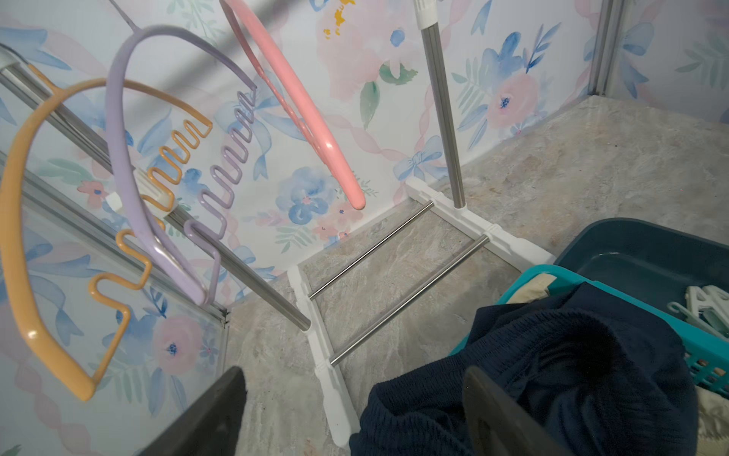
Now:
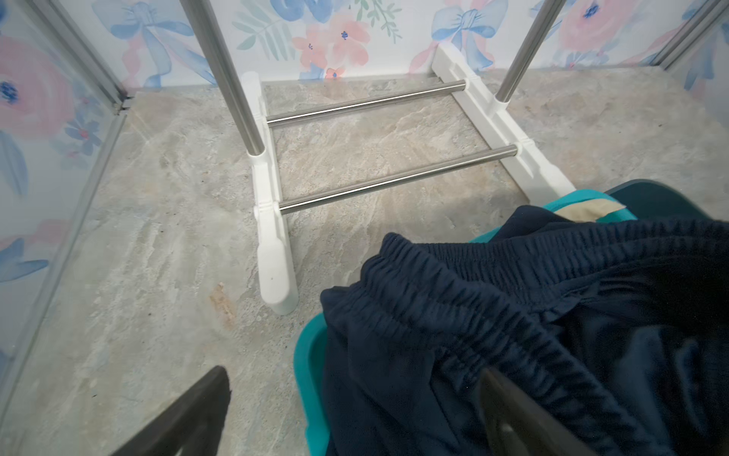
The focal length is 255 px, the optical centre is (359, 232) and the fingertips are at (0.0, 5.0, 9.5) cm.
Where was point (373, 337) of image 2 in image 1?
out of view
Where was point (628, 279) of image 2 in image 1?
[558, 348]
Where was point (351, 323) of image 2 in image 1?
out of view
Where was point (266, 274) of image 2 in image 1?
[333, 422]
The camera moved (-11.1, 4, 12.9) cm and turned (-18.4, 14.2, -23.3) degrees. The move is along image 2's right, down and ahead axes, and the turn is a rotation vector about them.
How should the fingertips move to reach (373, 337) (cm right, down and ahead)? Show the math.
Same point in image 1: out of view, so can't triangulate
Depth ~ 11.6 cm
Right of the camera ~ 0.6 cm
Down from the camera ~ 4.5 cm
From the fingertips = (right, down, depth) - fingertips = (0.6, 4.5, 11.6) - (0.0, 5.0, 9.5) = (0.6, -0.5, 2.1) cm
Between the fingers? no
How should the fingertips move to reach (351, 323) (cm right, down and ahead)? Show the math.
Same point in image 1: out of view, so can't triangulate
Depth ~ 12.0 cm
Right of the camera ~ -0.3 cm
Down from the camera ~ 4.0 cm
From the fingertips = (right, down, depth) - fingertips = (-0.3, 4.0, 12.0) - (0.0, 5.0, 9.5) = (-0.3, -1.0, 2.5) cm
Between the fingers? no
